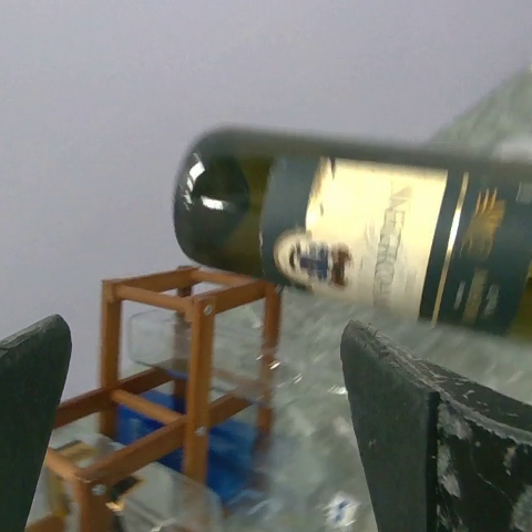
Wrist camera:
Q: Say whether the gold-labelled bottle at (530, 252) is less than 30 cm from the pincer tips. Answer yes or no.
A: Yes.
